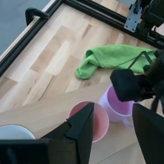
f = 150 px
How far left or right should I steer the arm to line up with the lilac mug at (119,108), in millimetres? Roughly is fine. Just the number. Use signs: + is right.
36

Operator check: the white mug at (3,133) left or right of TCP?
left

if the hand moves 60 millimeters straight ahead, does it still fall short of the white mug at (3,133)
Answer yes or no.
yes

Left of the end effector or right of it, where's the pink cup at (100,119)?
left

What's the forward offset of the lilac mug at (119,108) from the fingertips along the tool axis, in millimetres? Roughly is fine. Just the number.
224

What up/down adjustment of the end effector, in its own frame, centers it on the pink cup at (100,119), in millimetres? Roughly is fine. Just the number. Use signs: + is down.
125

how far do I still have to push forward to be even with the pink cup at (100,119)
(Unit: millimetres) Roughly is fine. Just the number.
175

